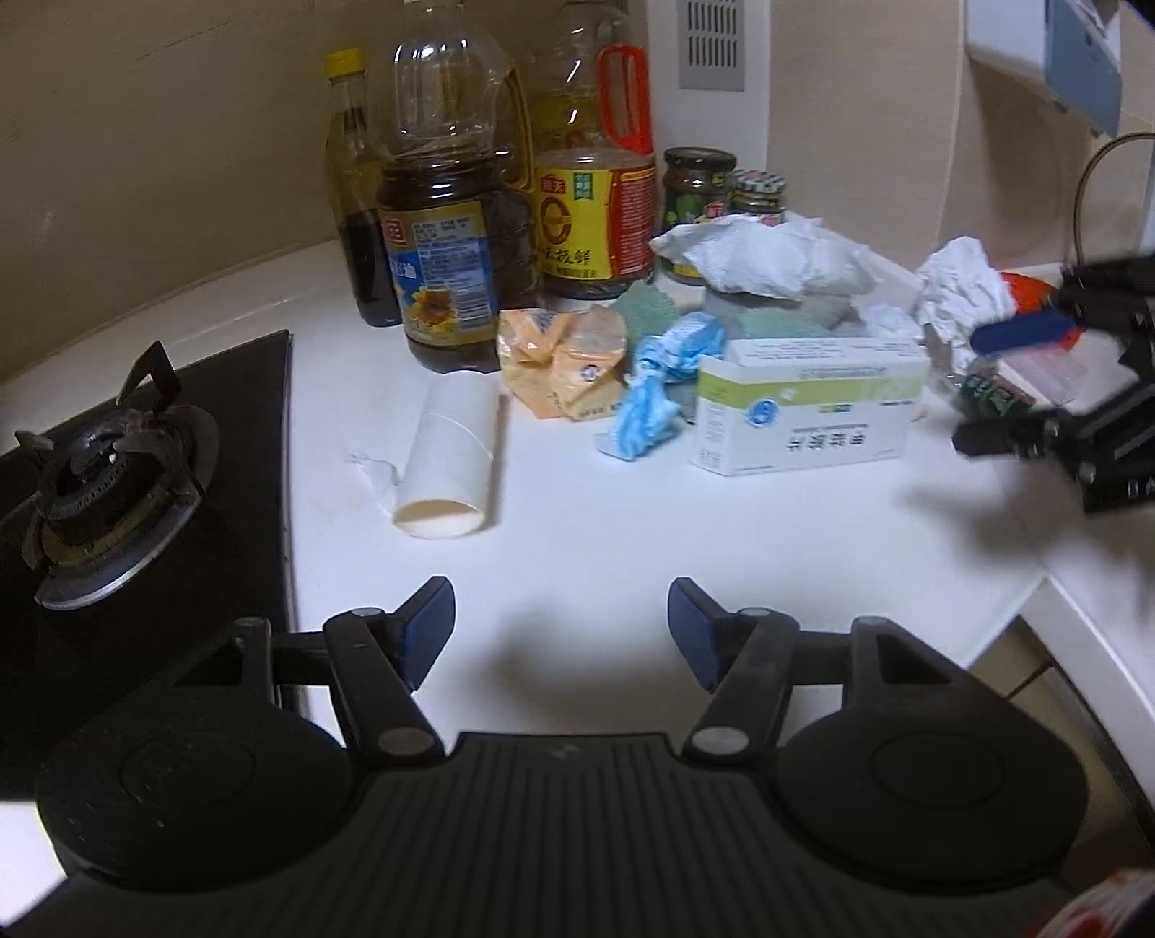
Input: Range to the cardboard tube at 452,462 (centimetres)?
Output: 26.3
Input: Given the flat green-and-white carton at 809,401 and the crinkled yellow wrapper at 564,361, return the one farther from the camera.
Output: crinkled yellow wrapper
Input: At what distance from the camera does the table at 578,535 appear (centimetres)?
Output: 26.1
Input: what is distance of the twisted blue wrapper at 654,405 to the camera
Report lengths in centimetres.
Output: 28.2
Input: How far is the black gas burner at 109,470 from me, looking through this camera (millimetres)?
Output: 250
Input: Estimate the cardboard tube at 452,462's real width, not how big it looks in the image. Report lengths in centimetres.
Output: 4.7
